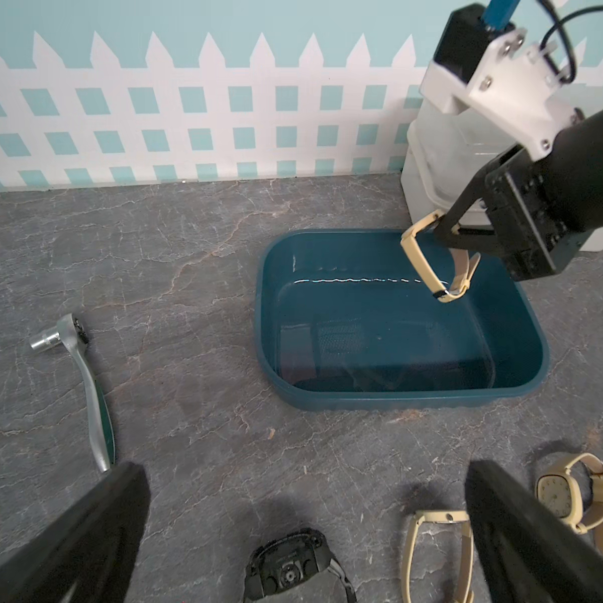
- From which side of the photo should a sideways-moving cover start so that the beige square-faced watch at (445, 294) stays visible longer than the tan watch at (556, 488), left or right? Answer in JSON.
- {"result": "right"}
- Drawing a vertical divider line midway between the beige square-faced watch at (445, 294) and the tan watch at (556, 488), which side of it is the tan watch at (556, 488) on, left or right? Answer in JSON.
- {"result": "right"}
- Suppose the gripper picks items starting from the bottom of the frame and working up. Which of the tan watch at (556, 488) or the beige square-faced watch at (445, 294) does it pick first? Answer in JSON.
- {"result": "the tan watch"}
